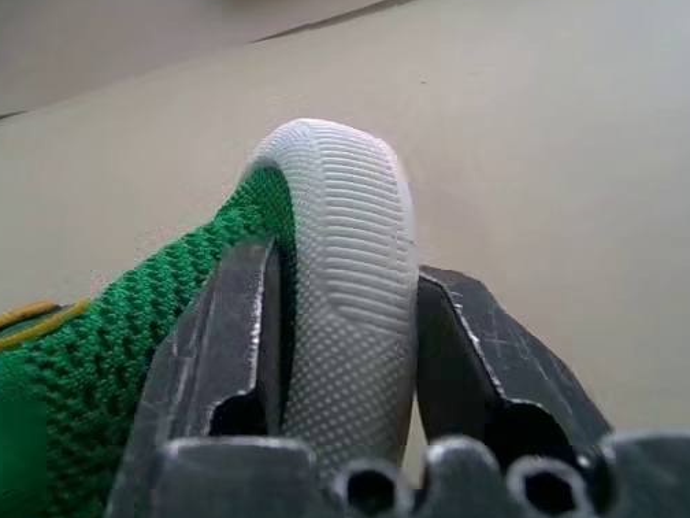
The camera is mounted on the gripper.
Q1. Okay, how far behind the spot at pixel (x=11, y=489) does the spot at pixel (x=212, y=244) sit (mm)? Just the number.
A1. 20

Q2. If you stretched a string from the spot at pixel (x=11, y=489) straight to the spot at pixel (x=263, y=340), how long would it be (mm)? Just the number.
A2. 54

Q3. Can you measure the spot at pixel (x=252, y=381) to the spot at pixel (x=274, y=430) (mm)? Just the number.
A3. 10

Q4. What depth would a depth sensor at the camera report for the spot at pixel (x=67, y=439) (mm)? Just the number.
A4. 83

Q5. What is the true 3D distance from the spot at pixel (x=212, y=244) to the spot at pixel (x=67, y=439) (mm)? Just the number.
A5. 42

Q6. How far off is the spot at pixel (x=252, y=381) from whoever took this picture (mm)? Just the number.
A6. 62

